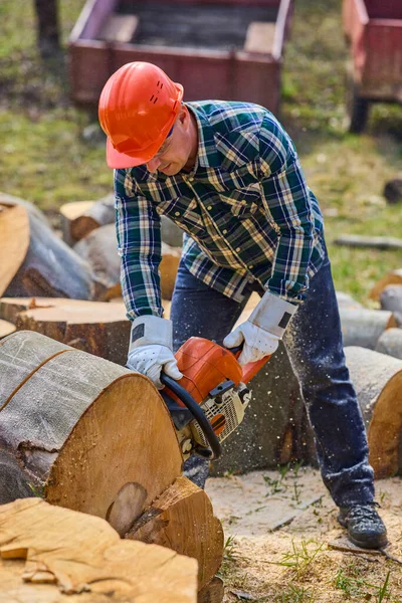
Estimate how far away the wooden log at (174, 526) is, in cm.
485.2
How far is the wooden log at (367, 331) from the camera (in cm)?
868.0
